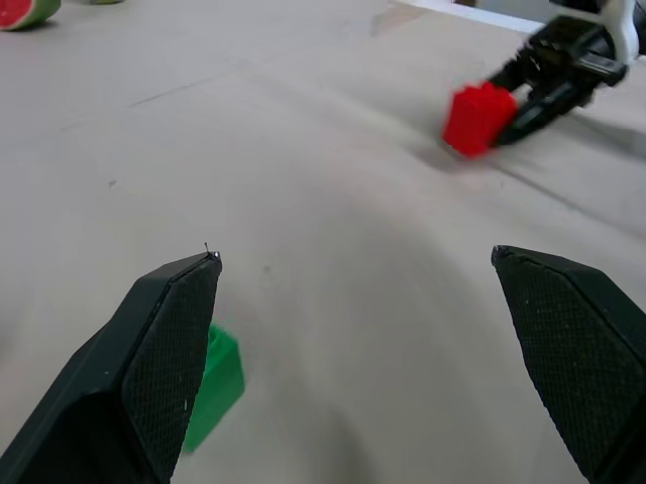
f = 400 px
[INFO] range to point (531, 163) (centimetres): 32
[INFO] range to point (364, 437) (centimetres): 16
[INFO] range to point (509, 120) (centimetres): 29
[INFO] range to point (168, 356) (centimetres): 7
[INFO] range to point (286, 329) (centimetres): 20
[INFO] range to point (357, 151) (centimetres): 32
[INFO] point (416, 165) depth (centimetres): 31
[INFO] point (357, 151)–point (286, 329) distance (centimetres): 18
